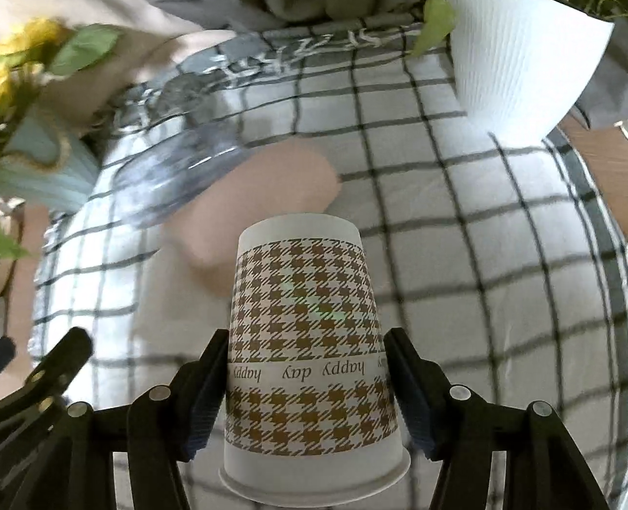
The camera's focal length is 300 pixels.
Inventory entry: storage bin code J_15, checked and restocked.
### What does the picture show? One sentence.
A black gripper holds an upside-down brown and white patterned paper cup above a checked cloth, with plants at the edges.

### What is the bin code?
The bin code is J_15.

### Which one's nearer, the checked cloth at [474, 225] or the surface at [221, 229]?
Pretty sure it's the surface at [221, 229].

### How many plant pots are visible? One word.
Two

### Compute the depth of the surface at [300, 293] in camera coordinates. In centimeters, please.
I'd estimate 9 centimeters.

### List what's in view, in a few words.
Paper cup, black gripper, checked cloth, yellow flowers, clear plastic object

### Looking at this photo, what's the depth of the surface at [301, 4] in centimeters?
Looks like 25 centimeters.

### Which would the camera see as farther away: the white plant pot at [518, 65] or the houndstooth paper cup at [306, 337]?
That's the white plant pot.

